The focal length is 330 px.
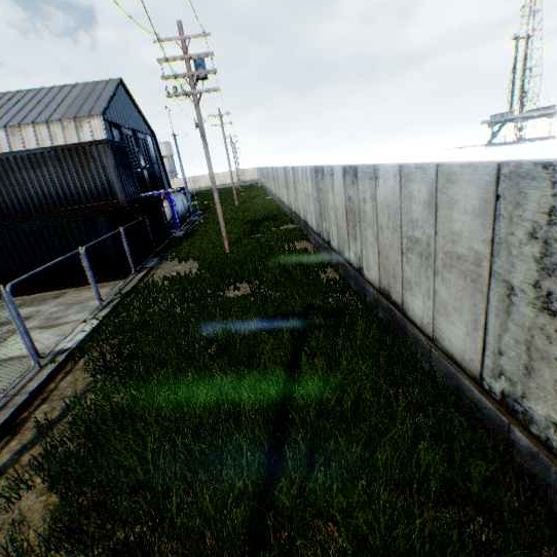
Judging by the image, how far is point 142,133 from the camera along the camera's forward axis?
51936 mm

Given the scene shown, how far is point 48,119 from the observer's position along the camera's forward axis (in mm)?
37317

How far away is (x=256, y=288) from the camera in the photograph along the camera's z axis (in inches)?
459

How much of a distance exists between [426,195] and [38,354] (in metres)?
9.39

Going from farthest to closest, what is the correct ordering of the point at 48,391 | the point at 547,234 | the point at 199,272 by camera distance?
the point at 199,272
the point at 48,391
the point at 547,234

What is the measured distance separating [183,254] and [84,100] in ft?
117

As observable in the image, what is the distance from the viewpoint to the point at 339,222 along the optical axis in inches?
417

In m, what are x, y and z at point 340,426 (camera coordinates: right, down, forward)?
(0.93, 2.22, 4.82)

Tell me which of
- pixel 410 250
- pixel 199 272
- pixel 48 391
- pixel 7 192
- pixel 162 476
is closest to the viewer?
pixel 162 476

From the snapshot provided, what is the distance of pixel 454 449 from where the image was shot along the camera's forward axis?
3.98 meters

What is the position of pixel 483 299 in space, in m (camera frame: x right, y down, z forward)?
(2.62, 0.27, 4.09)

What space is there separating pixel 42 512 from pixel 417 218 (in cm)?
716

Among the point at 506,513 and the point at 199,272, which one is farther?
the point at 199,272

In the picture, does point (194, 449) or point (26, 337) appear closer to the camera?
point (194, 449)

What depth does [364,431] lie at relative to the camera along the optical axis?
4905 millimetres

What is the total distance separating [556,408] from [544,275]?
4.50 ft

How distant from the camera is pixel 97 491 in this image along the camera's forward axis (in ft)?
14.9

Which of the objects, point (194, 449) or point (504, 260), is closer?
point (504, 260)

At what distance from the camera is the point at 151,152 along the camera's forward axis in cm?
5575

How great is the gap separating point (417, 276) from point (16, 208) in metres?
18.3

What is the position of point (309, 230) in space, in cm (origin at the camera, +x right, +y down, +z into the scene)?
(160, -238, 1654)

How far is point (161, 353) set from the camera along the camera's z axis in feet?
27.5

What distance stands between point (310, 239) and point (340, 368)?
11320mm
